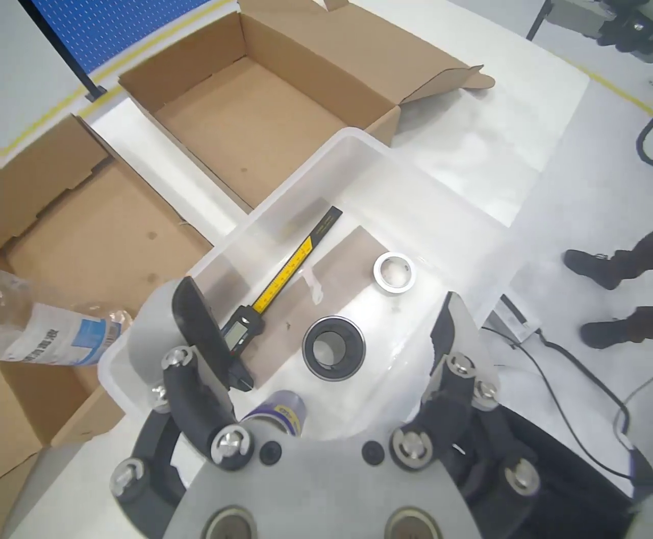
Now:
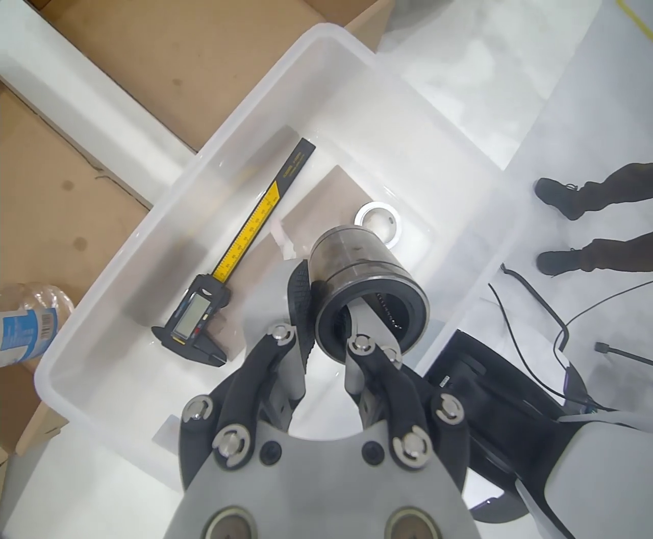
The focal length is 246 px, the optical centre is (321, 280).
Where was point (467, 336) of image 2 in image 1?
[513, 414]
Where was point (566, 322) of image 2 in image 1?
[623, 400]
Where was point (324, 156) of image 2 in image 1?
[350, 219]
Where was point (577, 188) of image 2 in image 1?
[608, 257]
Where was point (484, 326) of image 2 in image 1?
[528, 401]
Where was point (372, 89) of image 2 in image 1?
[383, 167]
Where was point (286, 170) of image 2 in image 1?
[319, 228]
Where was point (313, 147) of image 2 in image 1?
[340, 212]
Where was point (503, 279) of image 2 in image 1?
[544, 352]
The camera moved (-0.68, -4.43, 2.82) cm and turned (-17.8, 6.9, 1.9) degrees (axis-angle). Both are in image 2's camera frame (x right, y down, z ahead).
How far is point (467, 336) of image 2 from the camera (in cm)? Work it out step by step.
Match in image 1: (513, 414)
Lens distortion: too large to triangulate
Depth ≈ 68.6 cm
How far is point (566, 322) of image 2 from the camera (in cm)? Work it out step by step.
Match in image 1: (623, 400)
Lens distortion: too large to triangulate
Depth ≈ 104.1 cm
